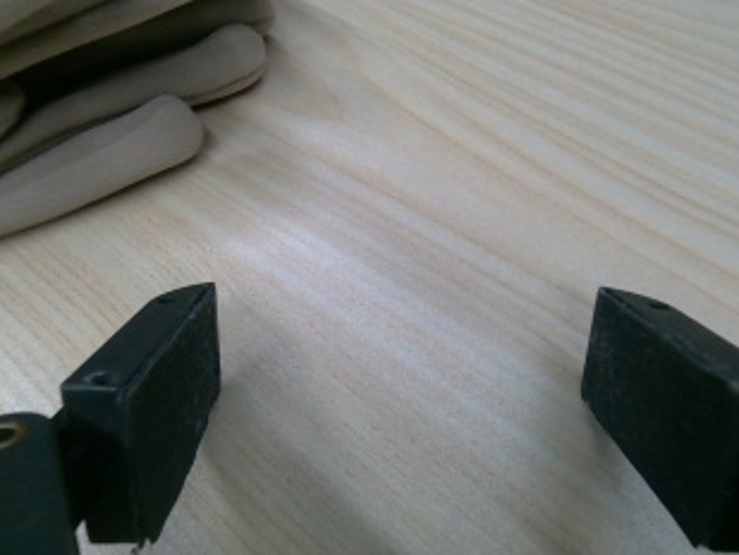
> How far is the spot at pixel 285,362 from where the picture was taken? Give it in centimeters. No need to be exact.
About 11 cm from the camera.
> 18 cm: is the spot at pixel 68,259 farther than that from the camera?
Nope.
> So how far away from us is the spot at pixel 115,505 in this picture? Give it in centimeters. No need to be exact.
Around 6 cm.
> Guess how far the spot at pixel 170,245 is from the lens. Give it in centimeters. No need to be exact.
Somewhere near 12 cm.
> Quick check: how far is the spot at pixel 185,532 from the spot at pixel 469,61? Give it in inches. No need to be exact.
Approximately 6 in.
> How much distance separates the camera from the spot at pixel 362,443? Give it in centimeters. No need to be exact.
10 cm, roughly.
